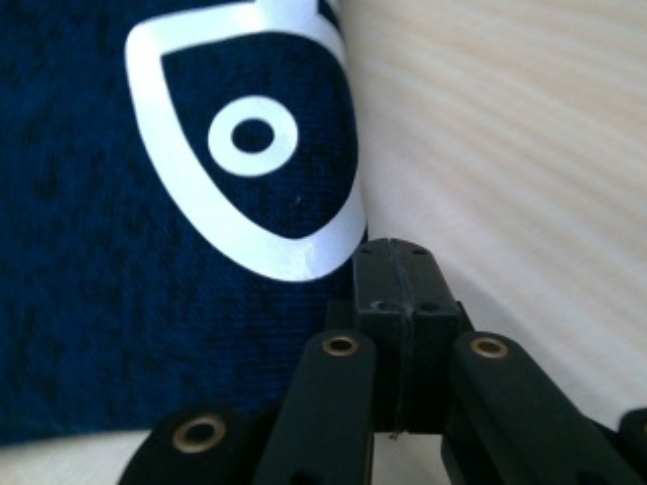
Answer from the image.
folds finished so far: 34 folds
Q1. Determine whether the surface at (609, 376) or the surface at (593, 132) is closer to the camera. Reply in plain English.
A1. the surface at (609, 376)

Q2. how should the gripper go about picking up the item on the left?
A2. open the jaws first, then pinch a loose edge or fold gently so it doesn't snag or scratch the surface.

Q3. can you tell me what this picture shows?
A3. a close-up of a black gripper next to dark blue fabric with a white printed design, resting on a pale surface with light wood-like streaks.

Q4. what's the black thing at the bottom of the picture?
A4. it looks like the robot's own gripper, with its jaws closed together.

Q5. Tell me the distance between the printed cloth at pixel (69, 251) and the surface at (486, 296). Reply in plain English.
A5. I'd say 120 millimetres.

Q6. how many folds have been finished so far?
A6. 34 folds have been finished so far.

